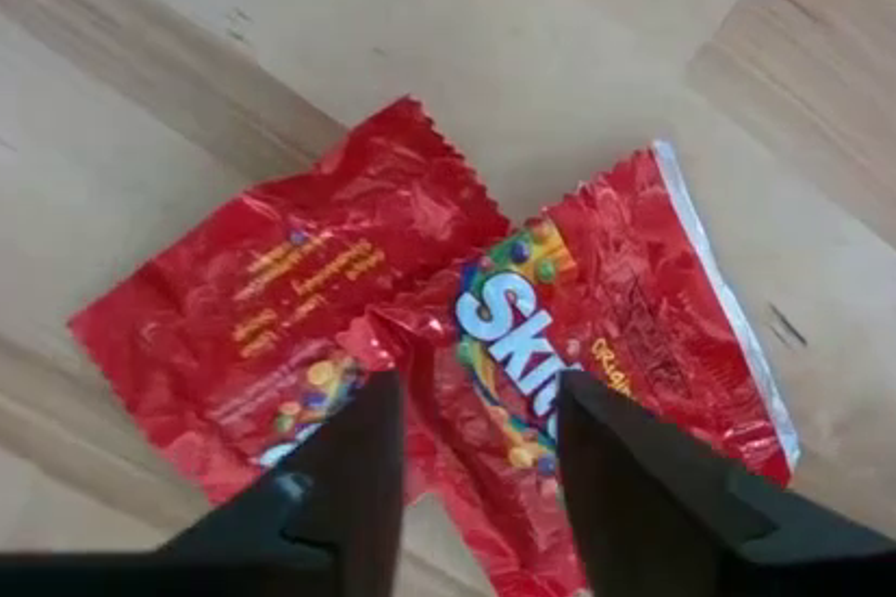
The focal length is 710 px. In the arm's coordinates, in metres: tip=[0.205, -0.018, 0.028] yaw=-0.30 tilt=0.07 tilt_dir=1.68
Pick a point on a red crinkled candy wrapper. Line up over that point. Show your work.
Red crinkled candy wrapper: pixel (595, 294)
Where the gripper would land: (492, 338)
Offset right in the picture ≈ 0.019 m
Offset up in the picture ≈ 0.008 m
Picture right, in the arm's axes = (cos(yaw), sin(yaw)) = (cos(-0.30), sin(-0.30)) = (0.955, -0.296)
Picture up, in the arm's axes = (-sin(yaw), cos(yaw)) = (0.296, 0.955)
Move = offset right * picture right + offset up * picture up = 0.019 * (0.955, -0.296) + 0.008 * (0.296, 0.955) = (0.021, 0.002) m
Goal = tip + move = (0.205, -0.018) + (0.021, 0.002) = (0.226, -0.016) m
Distance to move = sqrt(0.021^2 + 0.002^2) = 0.021 m
Already lined up (within 0.02 m)? 0.021 >= 0.02, so no
